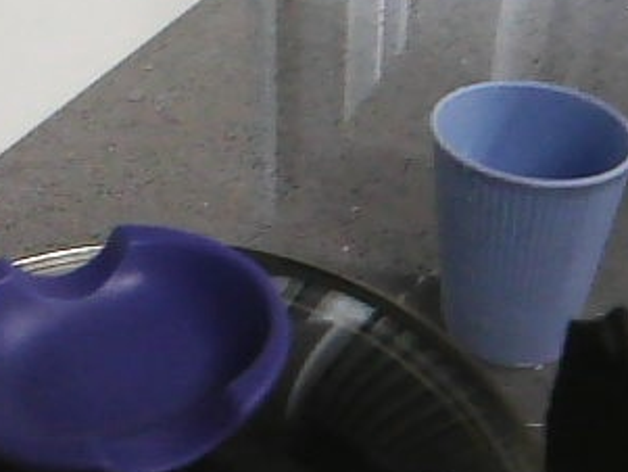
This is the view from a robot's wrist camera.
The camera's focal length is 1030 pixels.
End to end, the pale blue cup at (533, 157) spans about 12.0 cm.
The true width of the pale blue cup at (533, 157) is 6.7 cm.
